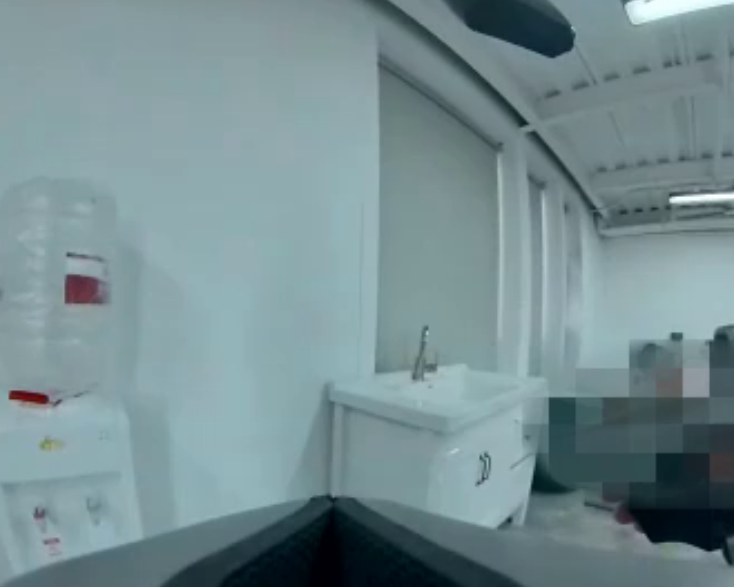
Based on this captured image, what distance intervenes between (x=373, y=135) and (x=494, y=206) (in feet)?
5.116

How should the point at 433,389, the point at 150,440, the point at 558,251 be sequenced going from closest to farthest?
the point at 150,440 → the point at 433,389 → the point at 558,251

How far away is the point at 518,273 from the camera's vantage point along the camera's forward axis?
265.6 centimetres

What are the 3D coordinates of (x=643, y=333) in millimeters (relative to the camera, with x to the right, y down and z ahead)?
(4142, 482, 4313)

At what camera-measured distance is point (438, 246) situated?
82.06 inches

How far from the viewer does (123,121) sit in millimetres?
801

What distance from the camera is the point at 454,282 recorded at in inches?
86.83

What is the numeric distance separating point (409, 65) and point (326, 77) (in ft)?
2.850

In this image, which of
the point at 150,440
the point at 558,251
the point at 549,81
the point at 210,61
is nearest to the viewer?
the point at 150,440

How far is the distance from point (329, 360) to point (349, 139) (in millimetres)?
933

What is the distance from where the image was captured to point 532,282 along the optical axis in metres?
3.253

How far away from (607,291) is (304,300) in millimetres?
5339

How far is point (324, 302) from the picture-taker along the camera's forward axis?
1266 mm

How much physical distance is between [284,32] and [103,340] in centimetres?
134.3

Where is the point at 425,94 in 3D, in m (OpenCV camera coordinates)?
(0.400, -1.327, 2.120)

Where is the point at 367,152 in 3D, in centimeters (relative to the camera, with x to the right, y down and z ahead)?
(0.6, -62.7, 146.7)

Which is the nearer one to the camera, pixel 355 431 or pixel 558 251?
pixel 355 431

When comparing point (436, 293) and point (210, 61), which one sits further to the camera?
point (436, 293)

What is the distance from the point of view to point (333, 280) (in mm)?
1304

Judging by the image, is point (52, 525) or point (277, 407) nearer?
point (52, 525)

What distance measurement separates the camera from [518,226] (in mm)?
2689

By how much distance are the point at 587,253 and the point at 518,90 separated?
2734 millimetres

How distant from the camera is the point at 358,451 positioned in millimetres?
1148
